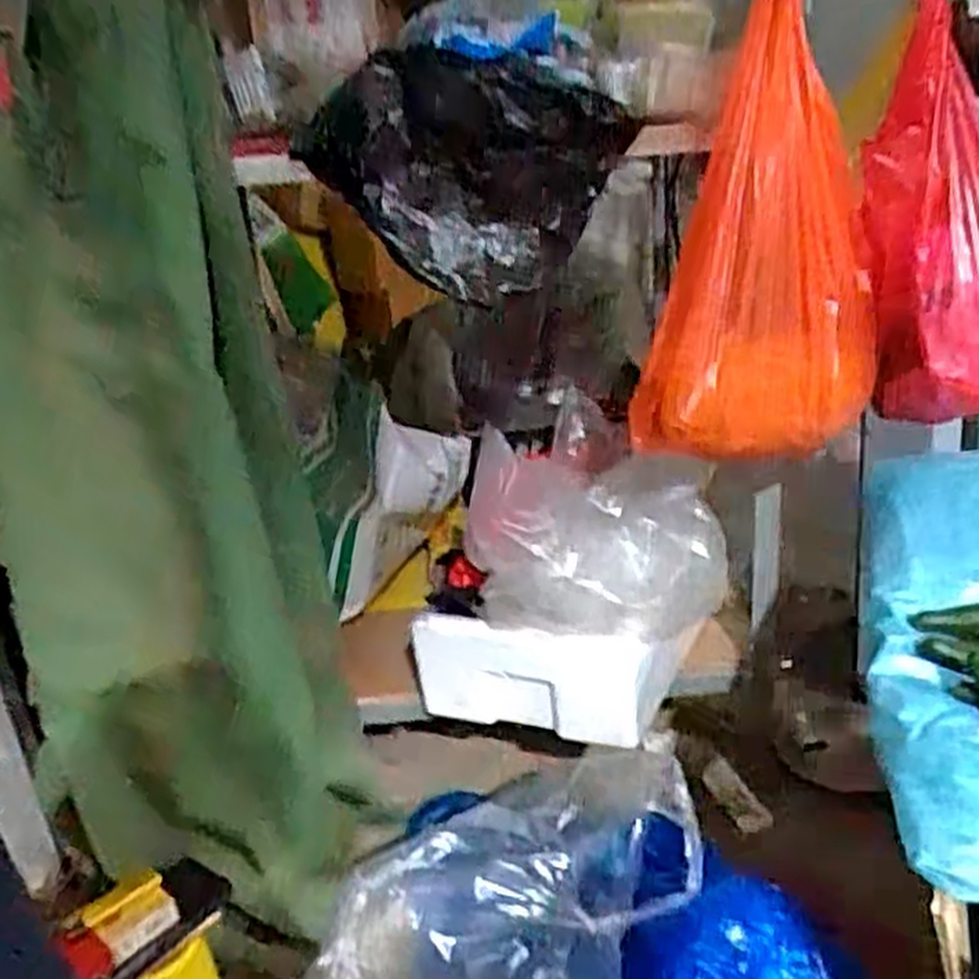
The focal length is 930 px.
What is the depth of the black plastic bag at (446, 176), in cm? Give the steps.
Edge pixels: (327, 96), (582, 235)
Physical size ~ 31.4 cm
Size in pixels = sqrt((582 - 327)**2 + (235 - 96)**2) = 290 px
Depth = focal length * physical size / size in pixels = 930 * 31.4 / 290 = 100.7 cm
